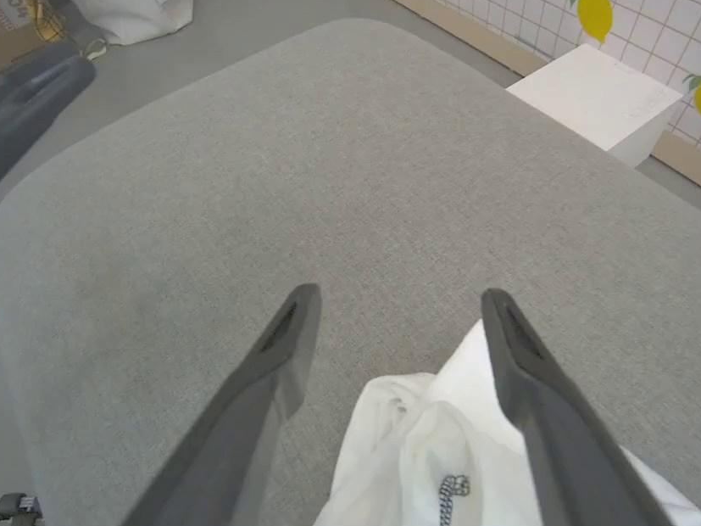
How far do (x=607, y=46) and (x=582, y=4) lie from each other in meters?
0.091

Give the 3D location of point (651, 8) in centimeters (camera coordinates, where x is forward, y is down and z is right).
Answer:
(63.7, -42.5, 50.1)

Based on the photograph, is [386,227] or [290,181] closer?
[386,227]

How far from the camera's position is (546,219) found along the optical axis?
308mm

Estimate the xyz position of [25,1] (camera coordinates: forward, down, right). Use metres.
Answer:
(1.314, -0.814, -1.012)

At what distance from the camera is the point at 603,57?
0.749 m

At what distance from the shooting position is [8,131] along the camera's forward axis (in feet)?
0.535

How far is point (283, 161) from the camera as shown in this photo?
1.256 feet

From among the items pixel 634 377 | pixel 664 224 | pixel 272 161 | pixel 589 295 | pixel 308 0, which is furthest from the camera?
pixel 308 0

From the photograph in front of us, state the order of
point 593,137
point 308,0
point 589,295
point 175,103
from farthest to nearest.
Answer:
point 308,0 > point 593,137 > point 175,103 > point 589,295

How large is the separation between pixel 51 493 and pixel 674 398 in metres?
0.382

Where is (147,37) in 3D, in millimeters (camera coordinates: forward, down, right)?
(1339, -710, -639)

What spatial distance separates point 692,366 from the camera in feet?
0.767

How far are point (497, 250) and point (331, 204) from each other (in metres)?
0.136

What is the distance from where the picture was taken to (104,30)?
1345 millimetres

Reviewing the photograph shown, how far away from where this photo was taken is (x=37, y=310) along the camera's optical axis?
346 millimetres

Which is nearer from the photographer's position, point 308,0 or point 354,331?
point 354,331

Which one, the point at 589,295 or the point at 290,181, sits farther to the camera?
the point at 290,181

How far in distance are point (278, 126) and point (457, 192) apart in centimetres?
19.3

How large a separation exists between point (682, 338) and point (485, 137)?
22.1 cm

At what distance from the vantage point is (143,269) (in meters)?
0.341

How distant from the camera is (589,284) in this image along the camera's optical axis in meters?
0.273

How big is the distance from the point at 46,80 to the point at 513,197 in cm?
29.5
